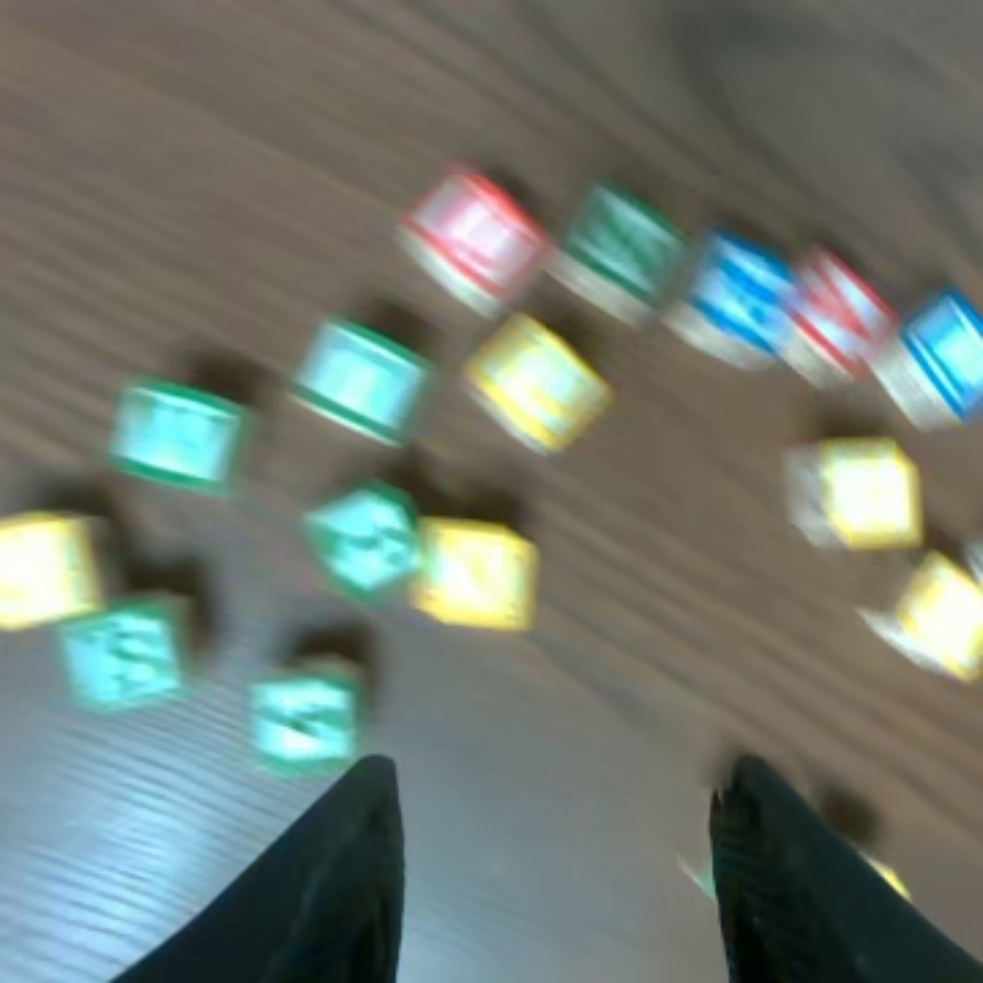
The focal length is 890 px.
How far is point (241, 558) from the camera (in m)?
0.310
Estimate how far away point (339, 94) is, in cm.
31.8
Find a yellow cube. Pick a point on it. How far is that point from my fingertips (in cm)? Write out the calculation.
Where the fingertips would meet: at (543, 806), depth ≈ 9.5 cm
Yellow cube: at (20, 558), depth ≈ 27.1 cm
Ahead = object depth - fingertip depth = 27.1 - 9.5 = 17.6 cm
Right of the fingertips ≈ -16.3 cm
Down from the fingertips ≈ -1.4 cm
Total distance = sqrt(ahead^2 + right^2 + down^2) = sqrt(17.6^2 + (-16.3)^2 + (-1.4)^2) = 24.0 cm
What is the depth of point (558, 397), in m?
0.298
